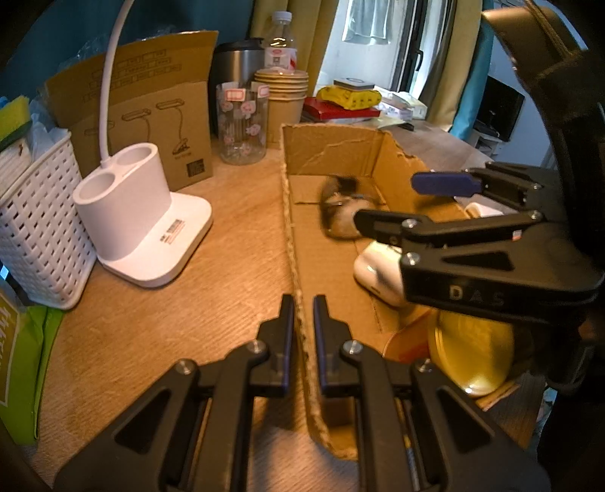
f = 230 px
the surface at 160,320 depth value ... 135 mm
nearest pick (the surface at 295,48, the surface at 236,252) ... the surface at 236,252
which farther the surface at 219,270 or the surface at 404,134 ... the surface at 404,134
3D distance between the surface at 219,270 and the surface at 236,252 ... 22 mm
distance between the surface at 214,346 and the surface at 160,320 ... 45 mm
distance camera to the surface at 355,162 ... 258 mm
